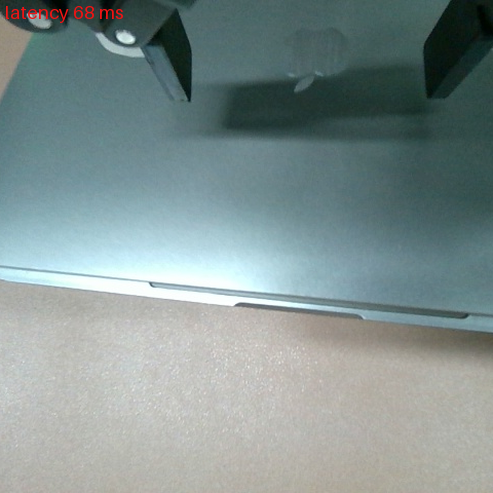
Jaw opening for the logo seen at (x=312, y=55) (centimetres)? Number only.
3.2
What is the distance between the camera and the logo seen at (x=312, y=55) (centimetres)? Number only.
18.5
